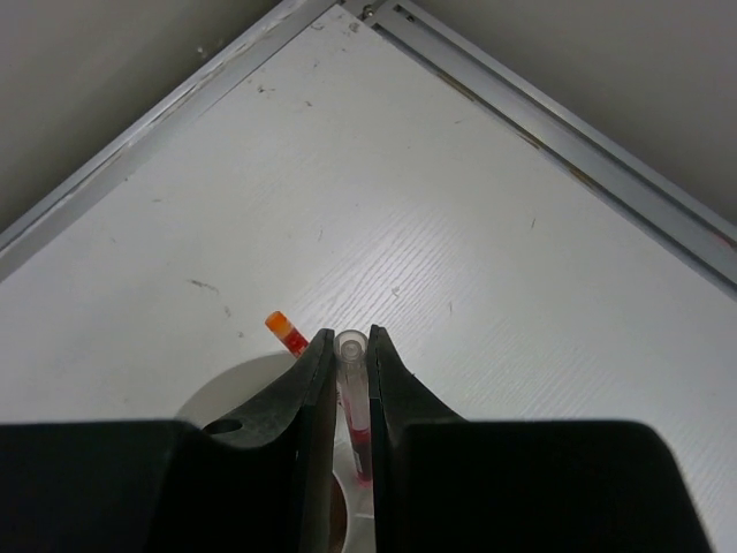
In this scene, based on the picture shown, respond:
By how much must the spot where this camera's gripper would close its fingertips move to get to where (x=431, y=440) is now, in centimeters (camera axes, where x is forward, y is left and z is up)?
(-11.7, -1.0, 0.8)

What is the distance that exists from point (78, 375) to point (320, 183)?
231 mm

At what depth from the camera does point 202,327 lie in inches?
13.28

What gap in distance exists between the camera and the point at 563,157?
378mm

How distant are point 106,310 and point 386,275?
215 millimetres

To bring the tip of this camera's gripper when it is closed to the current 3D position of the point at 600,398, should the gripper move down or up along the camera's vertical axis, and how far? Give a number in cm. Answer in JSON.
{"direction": "down", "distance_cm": 6.2}

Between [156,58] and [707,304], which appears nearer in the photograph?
[707,304]

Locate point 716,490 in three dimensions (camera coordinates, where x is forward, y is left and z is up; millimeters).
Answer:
(290, -223, -136)

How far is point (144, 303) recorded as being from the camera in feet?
1.131

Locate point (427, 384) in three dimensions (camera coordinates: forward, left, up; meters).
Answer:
(0.317, -0.040, -0.073)

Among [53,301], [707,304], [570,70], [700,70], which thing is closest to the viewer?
[700,70]

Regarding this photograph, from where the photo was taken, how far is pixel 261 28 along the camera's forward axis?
425 millimetres

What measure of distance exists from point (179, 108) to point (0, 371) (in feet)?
0.827

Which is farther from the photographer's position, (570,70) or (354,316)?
(570,70)

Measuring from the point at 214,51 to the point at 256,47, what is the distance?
0.052 metres

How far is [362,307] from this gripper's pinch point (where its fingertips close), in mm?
186

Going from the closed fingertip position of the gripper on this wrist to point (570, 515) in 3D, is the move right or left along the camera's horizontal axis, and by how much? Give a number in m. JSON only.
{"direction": "right", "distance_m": 0.018}

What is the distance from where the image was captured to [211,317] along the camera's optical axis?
1.112ft

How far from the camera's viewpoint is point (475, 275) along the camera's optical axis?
0.338 metres

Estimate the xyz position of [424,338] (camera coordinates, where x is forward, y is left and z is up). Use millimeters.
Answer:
(327, -38, -42)

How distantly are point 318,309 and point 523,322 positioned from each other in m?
0.149

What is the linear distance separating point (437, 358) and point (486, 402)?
0.146ft

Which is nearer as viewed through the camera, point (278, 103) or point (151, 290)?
point (151, 290)

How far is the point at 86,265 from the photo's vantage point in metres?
0.356

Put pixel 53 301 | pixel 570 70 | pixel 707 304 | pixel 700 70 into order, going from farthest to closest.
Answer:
pixel 570 70, pixel 53 301, pixel 707 304, pixel 700 70

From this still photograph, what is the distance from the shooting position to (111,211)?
369mm

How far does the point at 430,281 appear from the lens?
33.8 cm
